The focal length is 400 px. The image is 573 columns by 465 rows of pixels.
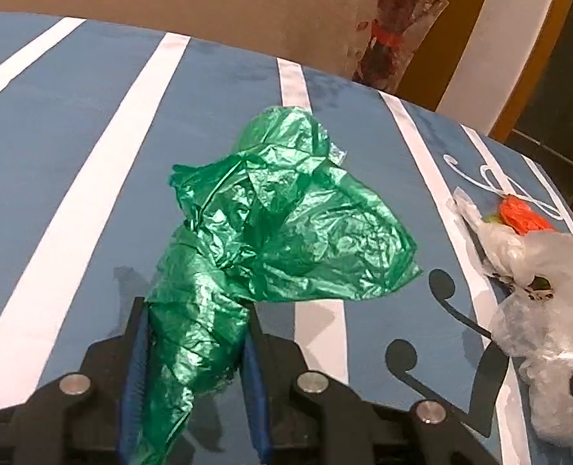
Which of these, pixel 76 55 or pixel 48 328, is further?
pixel 76 55

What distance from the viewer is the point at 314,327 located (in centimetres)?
19.3

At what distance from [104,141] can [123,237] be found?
0.09m

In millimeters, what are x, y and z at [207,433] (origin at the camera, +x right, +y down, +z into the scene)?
(-27, 79, 139)

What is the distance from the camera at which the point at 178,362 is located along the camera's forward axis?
0.10 metres

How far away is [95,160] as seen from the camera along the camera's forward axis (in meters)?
0.22

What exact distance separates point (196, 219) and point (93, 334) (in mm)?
76

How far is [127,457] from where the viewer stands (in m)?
0.06

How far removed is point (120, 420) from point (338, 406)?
0.04 m

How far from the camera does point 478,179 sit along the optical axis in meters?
0.39

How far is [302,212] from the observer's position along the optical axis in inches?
4.66

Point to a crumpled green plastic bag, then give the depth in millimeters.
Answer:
(261, 237), 118 millimeters

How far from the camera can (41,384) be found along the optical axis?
0.12 meters

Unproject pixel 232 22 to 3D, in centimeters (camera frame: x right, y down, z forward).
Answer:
(-9.9, -45.5, 77.2)

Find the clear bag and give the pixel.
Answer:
(557, 321)

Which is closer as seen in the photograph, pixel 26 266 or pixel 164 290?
pixel 164 290

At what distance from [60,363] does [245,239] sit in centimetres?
9.4

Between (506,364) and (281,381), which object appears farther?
(506,364)

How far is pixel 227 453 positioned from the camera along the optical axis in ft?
0.45
